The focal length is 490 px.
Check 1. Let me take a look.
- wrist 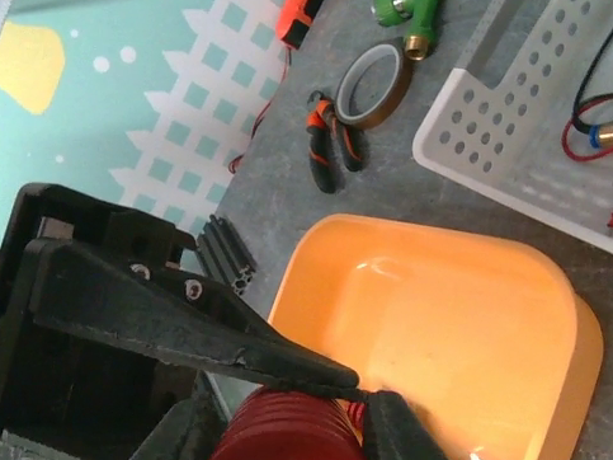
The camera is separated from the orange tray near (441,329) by 366 mm.
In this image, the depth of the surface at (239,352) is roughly 110 mm.
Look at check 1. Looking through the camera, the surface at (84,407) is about 135 mm away.
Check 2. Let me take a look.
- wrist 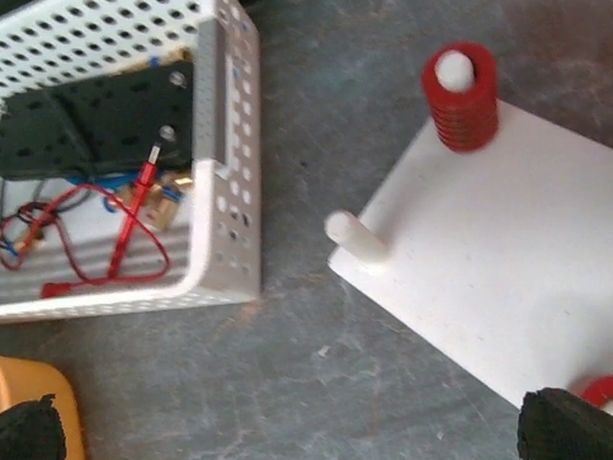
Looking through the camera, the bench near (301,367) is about 275 mm away.
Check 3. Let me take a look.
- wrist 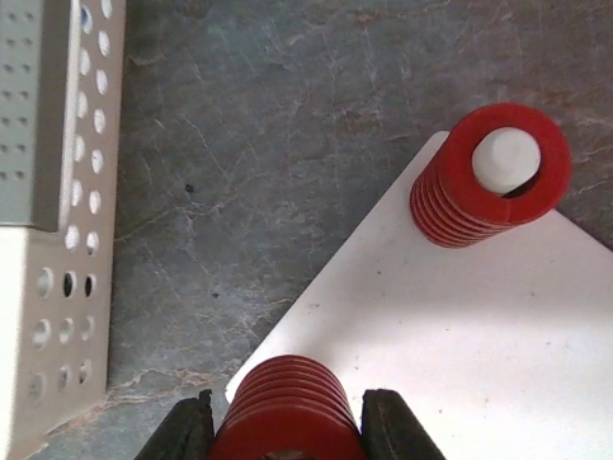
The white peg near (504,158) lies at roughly 114 mm from the camera.
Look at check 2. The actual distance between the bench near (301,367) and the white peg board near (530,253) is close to 131 mm.
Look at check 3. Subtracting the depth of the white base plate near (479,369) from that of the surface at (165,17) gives 37 mm.
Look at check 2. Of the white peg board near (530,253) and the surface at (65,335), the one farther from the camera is the surface at (65,335).
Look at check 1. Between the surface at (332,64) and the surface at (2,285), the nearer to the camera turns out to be the surface at (2,285).
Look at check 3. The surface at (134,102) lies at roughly 195 mm from the camera.
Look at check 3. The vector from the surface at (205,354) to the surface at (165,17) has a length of 136 mm.
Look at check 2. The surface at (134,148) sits 323 mm from the camera.
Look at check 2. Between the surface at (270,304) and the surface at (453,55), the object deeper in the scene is the surface at (270,304).
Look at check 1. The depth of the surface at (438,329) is 368 mm.
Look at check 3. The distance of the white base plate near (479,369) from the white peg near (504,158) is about 79 mm.
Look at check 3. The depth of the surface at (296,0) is 198 mm.
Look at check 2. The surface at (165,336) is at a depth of 314 mm.
